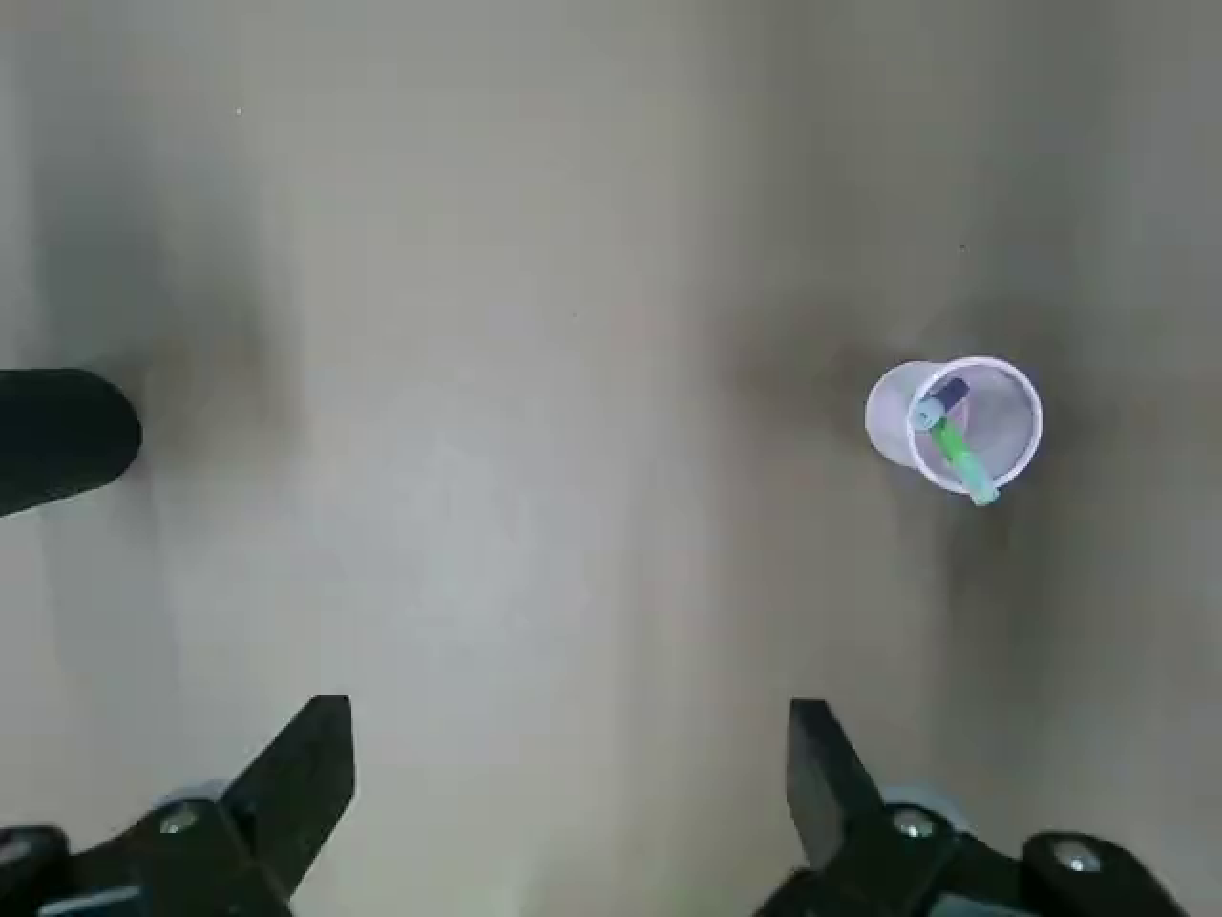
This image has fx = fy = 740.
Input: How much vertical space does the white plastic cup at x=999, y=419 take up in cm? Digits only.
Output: 8.9
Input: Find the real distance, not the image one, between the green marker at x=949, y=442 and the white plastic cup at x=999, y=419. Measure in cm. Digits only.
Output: 5.0
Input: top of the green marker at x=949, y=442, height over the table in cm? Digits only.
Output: 11.7
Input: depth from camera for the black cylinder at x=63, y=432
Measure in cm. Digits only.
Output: 49.1
